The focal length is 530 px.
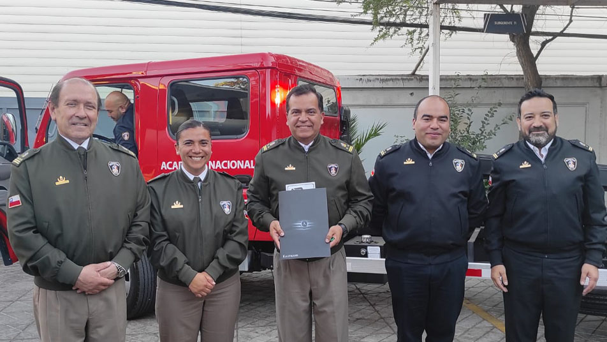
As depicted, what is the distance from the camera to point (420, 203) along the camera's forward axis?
2943mm

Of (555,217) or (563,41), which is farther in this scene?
(563,41)

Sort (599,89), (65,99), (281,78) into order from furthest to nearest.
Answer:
(599,89) → (281,78) → (65,99)

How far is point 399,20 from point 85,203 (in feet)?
27.8

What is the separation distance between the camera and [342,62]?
10.9m

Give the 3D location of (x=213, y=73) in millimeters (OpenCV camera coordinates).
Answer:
(-764, -824, 4477)

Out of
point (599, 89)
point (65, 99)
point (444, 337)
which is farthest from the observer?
point (599, 89)

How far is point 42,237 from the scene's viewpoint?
2365 mm

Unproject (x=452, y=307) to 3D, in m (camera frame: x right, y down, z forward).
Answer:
(0.83, 0.77, 2.96)

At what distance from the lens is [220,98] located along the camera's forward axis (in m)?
4.48

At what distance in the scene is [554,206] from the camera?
2.82 metres

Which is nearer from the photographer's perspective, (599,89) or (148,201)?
(148,201)

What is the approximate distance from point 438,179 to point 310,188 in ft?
2.39

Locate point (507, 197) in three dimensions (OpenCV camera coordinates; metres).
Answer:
(1.14, 0.15, 2.96)

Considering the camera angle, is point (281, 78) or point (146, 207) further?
point (281, 78)

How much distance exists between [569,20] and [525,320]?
865 centimetres

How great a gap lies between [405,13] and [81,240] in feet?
26.3

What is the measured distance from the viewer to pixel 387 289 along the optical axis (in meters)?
5.71

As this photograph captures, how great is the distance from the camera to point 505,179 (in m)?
2.94

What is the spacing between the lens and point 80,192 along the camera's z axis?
2447 millimetres

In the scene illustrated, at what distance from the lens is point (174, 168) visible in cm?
454

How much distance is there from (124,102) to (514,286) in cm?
350

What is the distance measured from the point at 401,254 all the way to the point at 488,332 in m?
1.88
